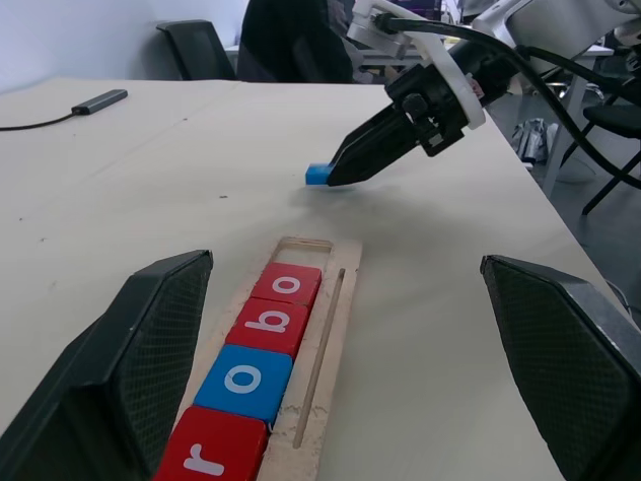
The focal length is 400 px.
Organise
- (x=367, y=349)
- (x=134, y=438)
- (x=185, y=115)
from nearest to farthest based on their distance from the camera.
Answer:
(x=134, y=438), (x=367, y=349), (x=185, y=115)

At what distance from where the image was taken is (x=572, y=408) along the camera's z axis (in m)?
0.068

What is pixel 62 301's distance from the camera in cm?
22.6

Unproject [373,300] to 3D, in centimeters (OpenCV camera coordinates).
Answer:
(3.0, 3.5, 22.7)

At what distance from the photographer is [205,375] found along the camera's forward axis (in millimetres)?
173

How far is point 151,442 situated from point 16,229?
1.010ft

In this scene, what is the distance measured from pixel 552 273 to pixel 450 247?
0.654 ft

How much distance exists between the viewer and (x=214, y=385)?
16.0cm

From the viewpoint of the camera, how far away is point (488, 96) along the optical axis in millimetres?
276

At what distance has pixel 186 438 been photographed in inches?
5.52

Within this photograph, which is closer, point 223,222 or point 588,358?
point 588,358

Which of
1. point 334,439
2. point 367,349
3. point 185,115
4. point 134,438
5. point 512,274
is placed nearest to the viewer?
point 134,438

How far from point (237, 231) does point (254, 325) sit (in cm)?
11.5

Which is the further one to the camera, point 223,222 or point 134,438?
point 223,222

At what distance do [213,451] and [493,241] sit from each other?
0.748 feet

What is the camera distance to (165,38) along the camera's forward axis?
1.018 meters

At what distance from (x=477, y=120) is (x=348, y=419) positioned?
0.637 ft

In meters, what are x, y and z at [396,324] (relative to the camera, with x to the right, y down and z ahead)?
(0.040, 0.045, 0.211)

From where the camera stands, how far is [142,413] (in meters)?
0.064

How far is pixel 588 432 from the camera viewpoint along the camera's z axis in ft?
0.210

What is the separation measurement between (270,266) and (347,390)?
8.7cm

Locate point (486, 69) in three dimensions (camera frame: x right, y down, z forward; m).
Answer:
(0.111, -0.115, 0.265)

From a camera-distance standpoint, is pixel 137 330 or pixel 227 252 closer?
pixel 137 330
